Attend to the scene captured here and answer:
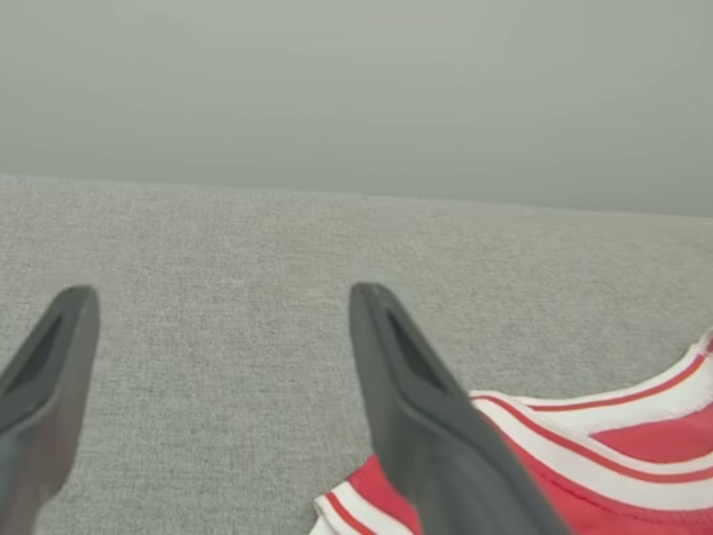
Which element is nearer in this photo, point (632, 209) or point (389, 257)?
point (389, 257)

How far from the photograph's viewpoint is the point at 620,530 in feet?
0.840

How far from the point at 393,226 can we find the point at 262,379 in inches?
6.92

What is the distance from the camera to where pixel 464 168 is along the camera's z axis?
716 millimetres

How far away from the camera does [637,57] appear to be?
26.64 inches

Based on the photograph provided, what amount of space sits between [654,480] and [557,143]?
0.497 metres

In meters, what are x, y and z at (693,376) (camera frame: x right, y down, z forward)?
(0.153, 0.051, 0.341)

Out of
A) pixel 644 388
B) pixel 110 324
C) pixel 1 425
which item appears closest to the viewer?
pixel 1 425

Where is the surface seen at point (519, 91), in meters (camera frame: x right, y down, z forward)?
(0.153, -0.172, 0.674)

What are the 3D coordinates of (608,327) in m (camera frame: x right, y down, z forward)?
(0.125, 0.030, 0.366)

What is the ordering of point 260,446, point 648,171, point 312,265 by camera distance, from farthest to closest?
point 648,171 > point 312,265 > point 260,446

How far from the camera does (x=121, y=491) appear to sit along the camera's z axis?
217 mm

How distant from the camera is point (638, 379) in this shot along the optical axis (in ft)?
1.100

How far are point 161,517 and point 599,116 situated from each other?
0.625m

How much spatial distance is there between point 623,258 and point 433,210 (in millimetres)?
116

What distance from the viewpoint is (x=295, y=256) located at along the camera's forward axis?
0.363 metres

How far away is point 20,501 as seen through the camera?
0.215ft

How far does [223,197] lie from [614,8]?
432 millimetres

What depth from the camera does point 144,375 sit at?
26.2 cm

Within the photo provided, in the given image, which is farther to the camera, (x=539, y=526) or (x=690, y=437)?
(x=690, y=437)

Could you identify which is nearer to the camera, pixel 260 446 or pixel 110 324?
pixel 260 446

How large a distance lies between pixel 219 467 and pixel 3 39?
509mm

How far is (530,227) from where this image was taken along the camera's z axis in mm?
458
